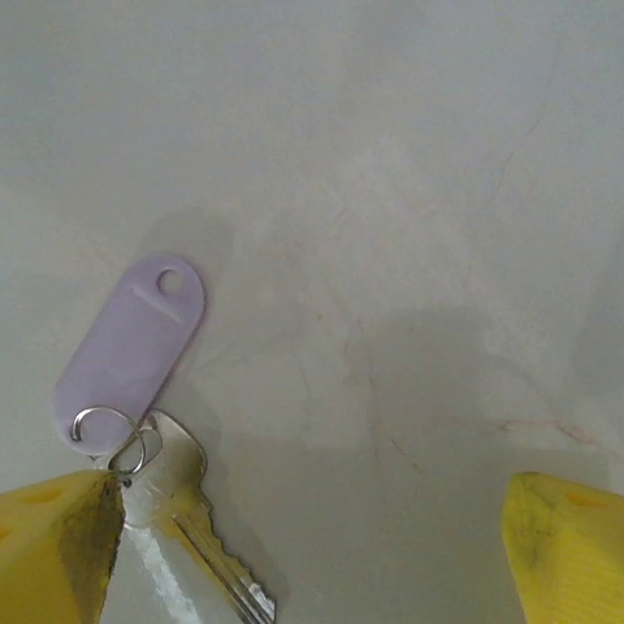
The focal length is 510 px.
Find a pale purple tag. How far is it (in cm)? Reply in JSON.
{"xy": [143, 328], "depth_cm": 11.7}
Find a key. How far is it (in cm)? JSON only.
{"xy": [164, 499], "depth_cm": 11.3}
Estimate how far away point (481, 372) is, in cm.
10.3
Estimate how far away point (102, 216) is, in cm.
12.3
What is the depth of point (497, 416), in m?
0.102
